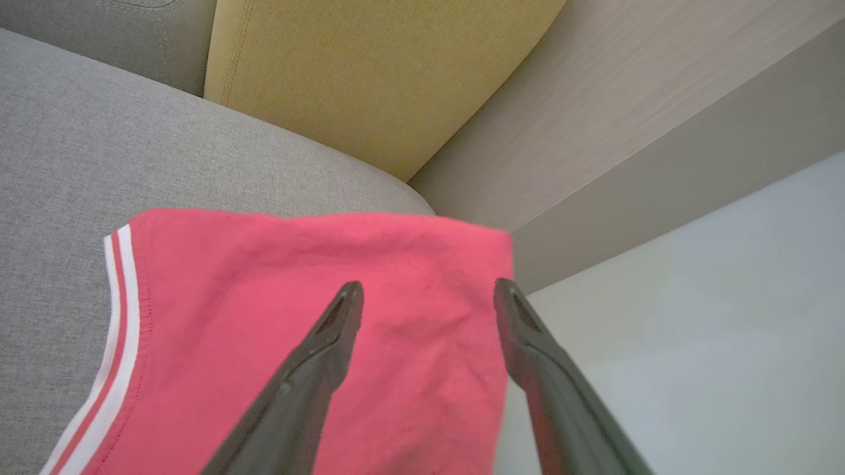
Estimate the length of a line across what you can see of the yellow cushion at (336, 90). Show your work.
Physical size ≈ 35.1 cm
Endpoints: (204, 90), (495, 90)
Apparent size = 495 − 204 = 291 px
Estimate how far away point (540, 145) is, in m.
0.36
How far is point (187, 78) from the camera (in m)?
0.39
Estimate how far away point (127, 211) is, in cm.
19.3
